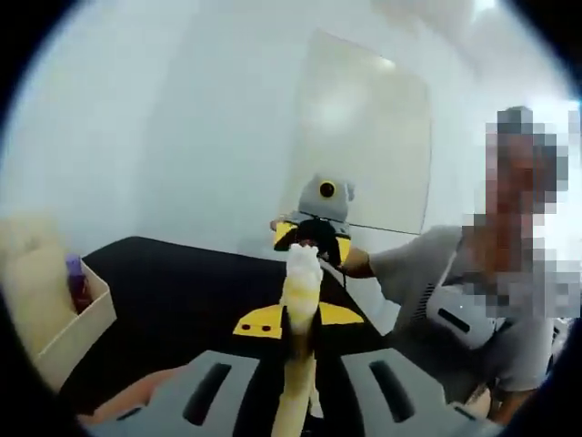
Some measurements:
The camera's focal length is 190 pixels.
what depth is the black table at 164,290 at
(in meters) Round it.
0.29 m

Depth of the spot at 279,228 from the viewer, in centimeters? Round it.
23 cm

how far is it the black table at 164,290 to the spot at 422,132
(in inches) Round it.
39 in

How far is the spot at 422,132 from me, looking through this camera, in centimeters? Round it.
61 cm

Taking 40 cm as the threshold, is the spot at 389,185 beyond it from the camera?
Yes

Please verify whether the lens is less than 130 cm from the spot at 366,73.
Yes

